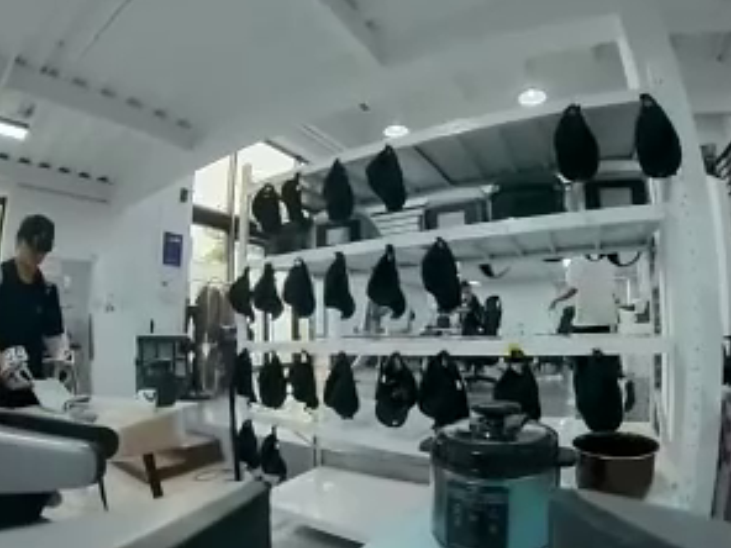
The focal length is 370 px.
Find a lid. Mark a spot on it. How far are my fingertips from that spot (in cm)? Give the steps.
Where the fingertips would meet: pixel (382, 486), depth ≈ 10.7 cm
Lid: pixel (495, 443), depth ≈ 62.5 cm
Ahead = object depth - fingertip depth = 62.5 - 10.7 = 51.8 cm
Right of the fingertips ≈ 16.5 cm
Down from the fingertips ≈ 17.9 cm
Distance = sqrt(ahead^2 + right^2 + down^2) = sqrt(51.8^2 + 16.5^2 + 17.9^2) = 57.2 cm
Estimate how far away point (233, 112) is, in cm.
272.4
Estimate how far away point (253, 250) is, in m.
1.848
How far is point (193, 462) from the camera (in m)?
2.639
